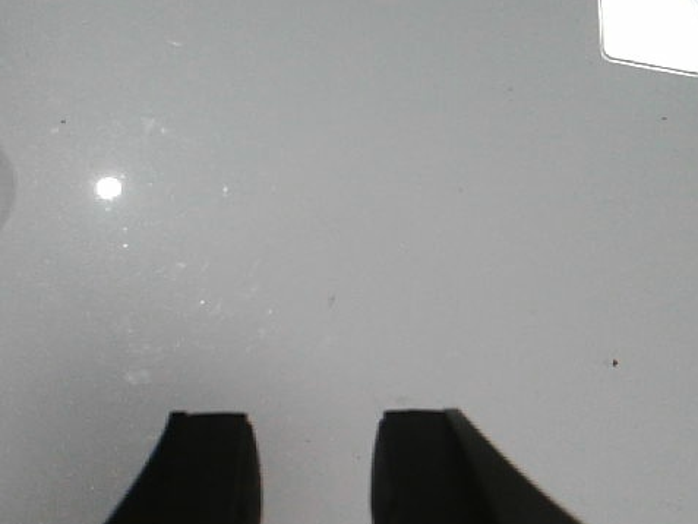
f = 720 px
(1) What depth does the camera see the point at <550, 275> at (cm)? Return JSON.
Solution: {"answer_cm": 40.4}
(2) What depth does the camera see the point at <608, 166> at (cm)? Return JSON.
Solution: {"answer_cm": 44.4}
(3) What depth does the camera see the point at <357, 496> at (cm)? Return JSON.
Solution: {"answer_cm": 33.5}
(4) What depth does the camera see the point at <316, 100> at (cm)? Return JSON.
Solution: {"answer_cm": 43.5}
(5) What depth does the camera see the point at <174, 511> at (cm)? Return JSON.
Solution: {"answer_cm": 8.3}
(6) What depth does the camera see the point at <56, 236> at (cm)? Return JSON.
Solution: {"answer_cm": 36.9}
